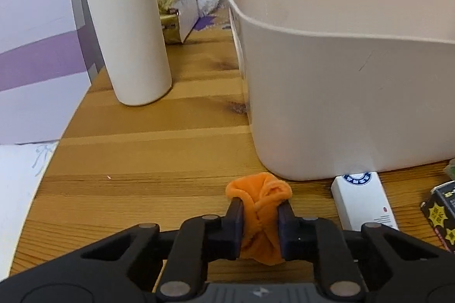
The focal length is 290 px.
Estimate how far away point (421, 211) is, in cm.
18.4
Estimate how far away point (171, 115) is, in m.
0.267
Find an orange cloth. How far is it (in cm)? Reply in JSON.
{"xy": [262, 219], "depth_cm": 13.6}
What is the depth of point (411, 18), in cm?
31.4
